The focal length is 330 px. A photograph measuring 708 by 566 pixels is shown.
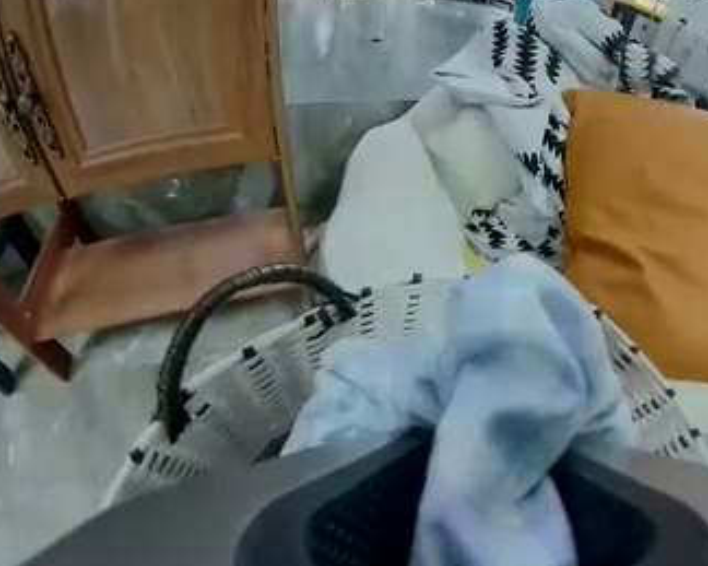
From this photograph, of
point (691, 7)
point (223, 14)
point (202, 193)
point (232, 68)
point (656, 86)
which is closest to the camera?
point (223, 14)

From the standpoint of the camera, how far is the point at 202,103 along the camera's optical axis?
0.337 meters

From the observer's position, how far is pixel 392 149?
62.1cm

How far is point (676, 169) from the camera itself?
345 mm

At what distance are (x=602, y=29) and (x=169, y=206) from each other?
1018 mm

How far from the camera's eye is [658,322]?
13.00 inches

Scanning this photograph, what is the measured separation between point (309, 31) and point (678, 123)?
1.563 meters

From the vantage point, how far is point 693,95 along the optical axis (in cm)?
114.8

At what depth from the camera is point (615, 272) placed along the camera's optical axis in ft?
1.283

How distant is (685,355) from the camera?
1.009 ft

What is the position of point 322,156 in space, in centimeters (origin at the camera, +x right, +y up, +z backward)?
(-9.1, 31.8, -83.4)

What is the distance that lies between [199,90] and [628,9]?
3.224m

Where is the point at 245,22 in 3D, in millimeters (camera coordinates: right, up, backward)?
(-122, 244, -281)

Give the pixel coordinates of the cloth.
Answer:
[508,385]

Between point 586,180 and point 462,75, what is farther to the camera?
point 462,75

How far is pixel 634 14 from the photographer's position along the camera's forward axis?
1484 millimetres

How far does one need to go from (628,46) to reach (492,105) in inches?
12.40

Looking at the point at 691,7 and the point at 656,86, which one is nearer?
the point at 656,86
